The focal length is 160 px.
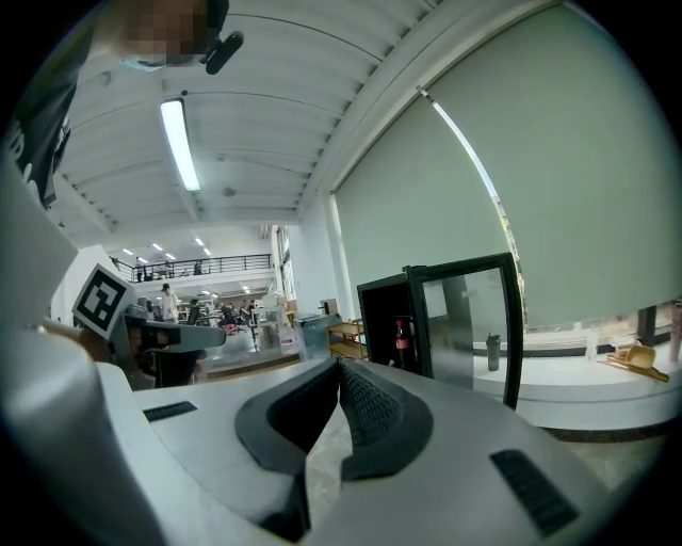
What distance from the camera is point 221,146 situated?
4.647 ft

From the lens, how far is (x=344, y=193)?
2228 mm

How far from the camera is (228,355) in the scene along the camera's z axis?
2.605 metres

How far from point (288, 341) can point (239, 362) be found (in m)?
0.940

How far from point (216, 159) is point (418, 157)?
2.454 m

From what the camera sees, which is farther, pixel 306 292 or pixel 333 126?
pixel 306 292

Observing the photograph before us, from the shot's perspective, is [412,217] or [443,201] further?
[412,217]

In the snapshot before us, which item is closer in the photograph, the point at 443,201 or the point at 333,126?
the point at 443,201

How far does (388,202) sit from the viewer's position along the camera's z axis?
1.549 metres

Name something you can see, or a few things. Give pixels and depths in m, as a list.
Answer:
- bottle (403,344): 0.687 m

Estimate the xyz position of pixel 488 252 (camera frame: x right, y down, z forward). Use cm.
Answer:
(97.1, -14.6, 83.2)

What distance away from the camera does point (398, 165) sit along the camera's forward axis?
1.368 meters

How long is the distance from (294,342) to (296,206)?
2.713 m

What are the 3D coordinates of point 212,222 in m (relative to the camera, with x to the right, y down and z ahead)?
(-2.468, -1.002, 2.531)

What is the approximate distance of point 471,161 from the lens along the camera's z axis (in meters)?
0.806

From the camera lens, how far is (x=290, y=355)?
2523 mm

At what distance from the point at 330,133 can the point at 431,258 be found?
199.5 cm

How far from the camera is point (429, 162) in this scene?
42.74 inches
